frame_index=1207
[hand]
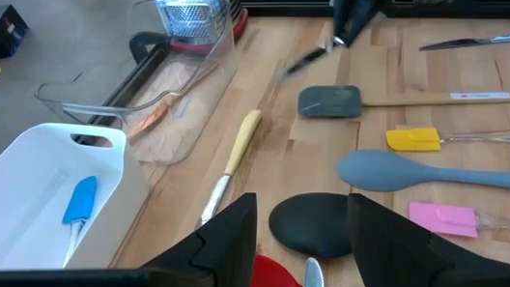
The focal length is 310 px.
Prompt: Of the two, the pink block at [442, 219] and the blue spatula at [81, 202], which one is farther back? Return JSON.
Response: {"result": "blue spatula"}

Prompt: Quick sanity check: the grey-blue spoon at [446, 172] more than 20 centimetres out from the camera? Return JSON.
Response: {"result": true}

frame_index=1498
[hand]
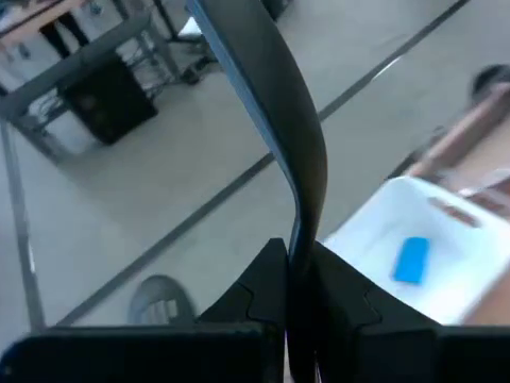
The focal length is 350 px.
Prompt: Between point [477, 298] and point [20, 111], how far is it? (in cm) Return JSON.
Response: {"result_cm": 275.1}

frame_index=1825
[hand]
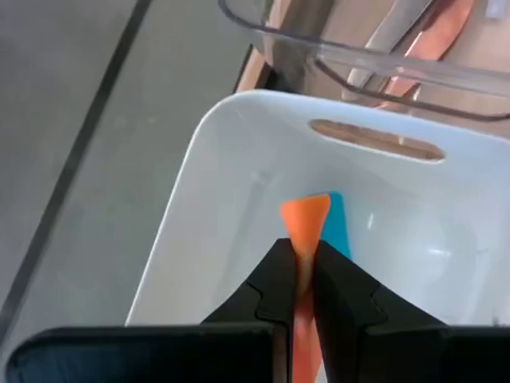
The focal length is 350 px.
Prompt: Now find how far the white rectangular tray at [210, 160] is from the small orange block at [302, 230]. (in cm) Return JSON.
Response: {"result_cm": 6.6}

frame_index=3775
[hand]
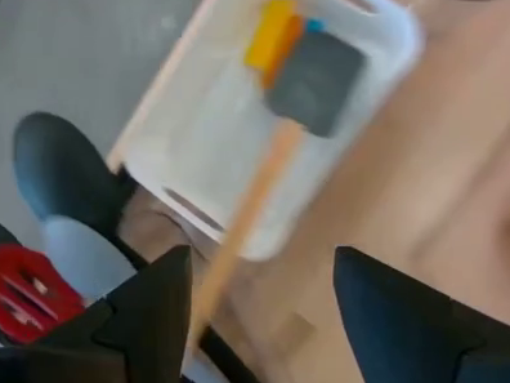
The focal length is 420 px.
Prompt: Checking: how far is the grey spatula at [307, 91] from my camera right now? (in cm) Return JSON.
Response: {"result_cm": 33.6}

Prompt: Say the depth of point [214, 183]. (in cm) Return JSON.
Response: {"result_cm": 37.4}

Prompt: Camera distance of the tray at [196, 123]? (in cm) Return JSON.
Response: {"result_cm": 37.6}

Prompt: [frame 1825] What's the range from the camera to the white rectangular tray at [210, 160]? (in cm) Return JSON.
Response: {"result_cm": 15.0}

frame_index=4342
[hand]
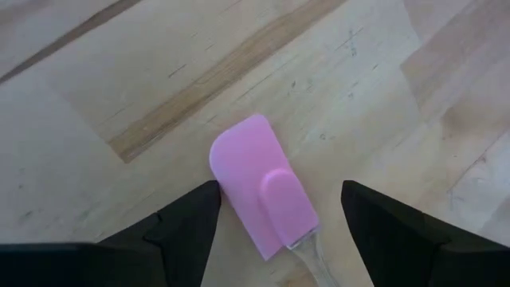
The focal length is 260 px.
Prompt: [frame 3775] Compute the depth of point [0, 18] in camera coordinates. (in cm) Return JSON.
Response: {"result_cm": 136.3}

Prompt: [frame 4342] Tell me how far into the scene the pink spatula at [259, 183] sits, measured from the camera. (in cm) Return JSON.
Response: {"result_cm": 11.4}

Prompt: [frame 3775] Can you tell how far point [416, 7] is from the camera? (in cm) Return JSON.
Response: {"result_cm": 34.7}

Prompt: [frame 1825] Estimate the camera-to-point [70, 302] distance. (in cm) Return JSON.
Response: {"result_cm": 129.4}

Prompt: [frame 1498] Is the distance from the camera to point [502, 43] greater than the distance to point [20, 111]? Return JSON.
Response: {"result": false}

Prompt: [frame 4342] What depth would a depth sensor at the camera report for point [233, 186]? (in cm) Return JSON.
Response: {"result_cm": 11.2}

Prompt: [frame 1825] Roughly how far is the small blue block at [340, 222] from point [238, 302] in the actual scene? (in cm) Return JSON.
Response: {"result_cm": 13.4}

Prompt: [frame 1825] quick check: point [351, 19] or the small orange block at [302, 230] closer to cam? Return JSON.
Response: {"result": "small orange block at [302, 230]"}

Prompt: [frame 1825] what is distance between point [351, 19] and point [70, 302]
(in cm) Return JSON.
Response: {"result_cm": 140.5}

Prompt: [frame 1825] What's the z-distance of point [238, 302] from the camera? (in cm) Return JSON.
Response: {"result_cm": 6.7}

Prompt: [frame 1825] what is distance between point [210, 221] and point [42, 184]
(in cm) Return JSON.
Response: {"result_cm": 156.6}

